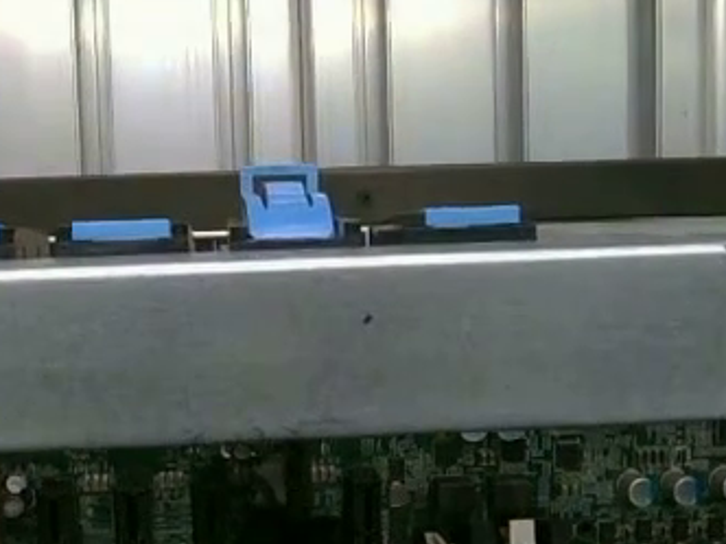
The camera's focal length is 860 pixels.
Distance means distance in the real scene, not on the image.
Distance, point column 224, row 464 to point column 12, row 134?
Answer:
0.110 m
Point column 289, row 55 is how far from the camera?
Answer:
0.246 m
how much further back is point column 114, row 217 compared to point column 646, row 344
Answer:
0.139 m
Checking: how far is point column 289, row 55 from point column 114, row 217?
Answer:
0.069 m
Compute the depth of point column 12, row 134 in camera coordinates.
Answer:
0.232 m
I want to know how far point column 346, row 424 is from the camera.
Answer:
0.081 m
What's the 3D distance point column 213, row 365 to point column 646, row 344?
Answer:
0.041 m
Pick the farther one: point column 224, row 464 or point column 213, row 365.
Answer:
point column 224, row 464
